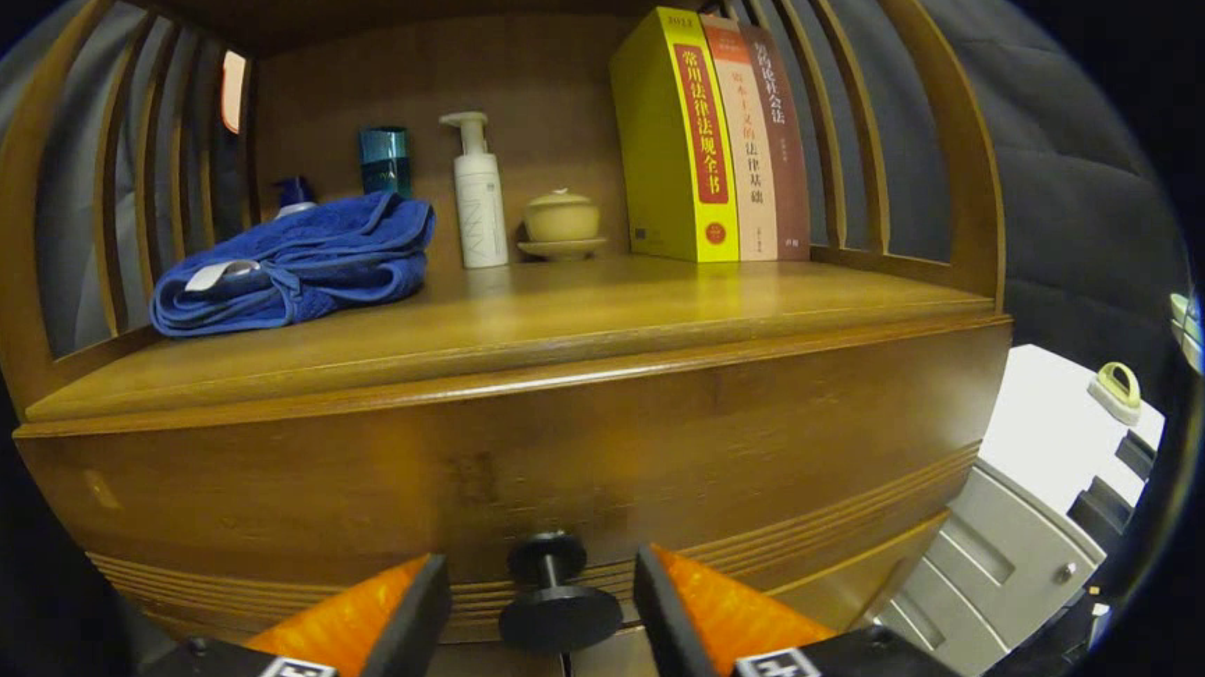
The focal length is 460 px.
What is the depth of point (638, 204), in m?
0.46
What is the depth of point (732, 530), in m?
0.16
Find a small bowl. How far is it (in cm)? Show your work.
Position in the image: (560, 213)
Endpoints: (525, 216), (598, 216)
Apparent size = 598 - 525 = 73 px
Actual size ≈ 7.3 cm
Depth = focal length * actual size / apparent size = 460 * 7.3 / 73 = 46.0 cm
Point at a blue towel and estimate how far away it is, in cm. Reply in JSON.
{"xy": [337, 255], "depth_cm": 24.1}
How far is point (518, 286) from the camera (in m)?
0.28
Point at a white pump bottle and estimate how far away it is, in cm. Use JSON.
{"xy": [474, 165], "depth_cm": 42.9}
